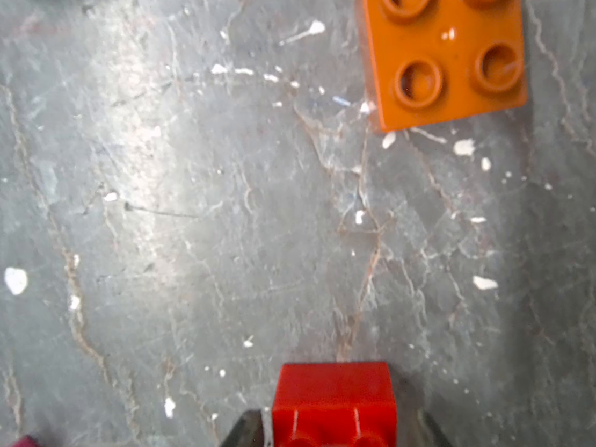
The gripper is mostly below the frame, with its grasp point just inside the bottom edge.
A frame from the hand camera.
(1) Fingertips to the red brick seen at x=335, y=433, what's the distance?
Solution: 6mm
